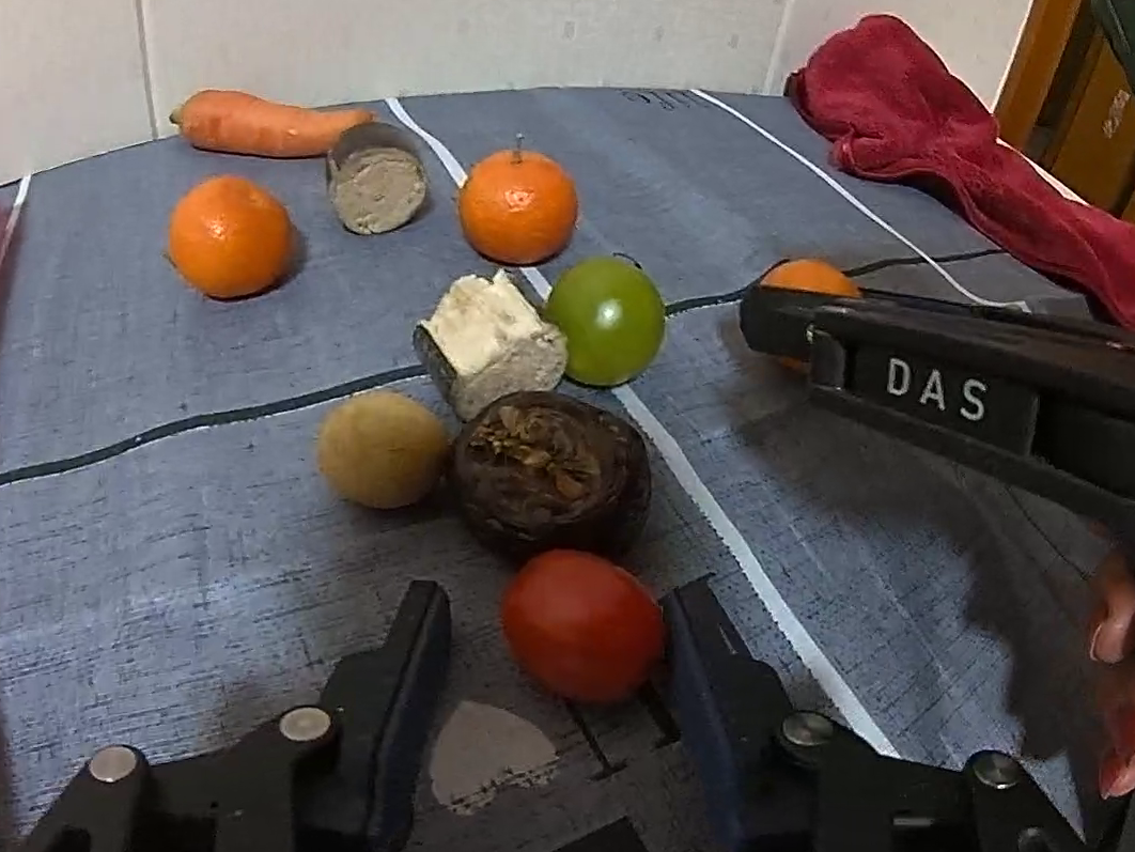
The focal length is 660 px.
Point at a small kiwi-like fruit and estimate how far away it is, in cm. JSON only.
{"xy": [381, 449], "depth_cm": 13.2}
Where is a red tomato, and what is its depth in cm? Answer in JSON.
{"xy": [579, 623], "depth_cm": 10.9}
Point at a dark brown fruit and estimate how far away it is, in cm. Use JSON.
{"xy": [549, 473], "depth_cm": 13.1}
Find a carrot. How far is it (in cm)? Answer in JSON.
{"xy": [270, 123], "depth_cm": 24.4}
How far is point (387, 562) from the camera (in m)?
0.135
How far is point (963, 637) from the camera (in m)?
0.137
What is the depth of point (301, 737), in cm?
7.2
